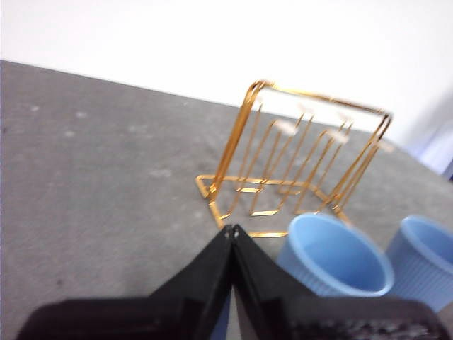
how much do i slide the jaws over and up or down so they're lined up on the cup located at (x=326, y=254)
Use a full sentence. Getting the TCP in line with the cup located at (x=326, y=254) takes 87 mm to the right and 104 mm down.
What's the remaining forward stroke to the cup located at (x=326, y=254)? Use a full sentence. The approach-axis offset between the TCP and the cup located at (x=326, y=254) is 135 mm.
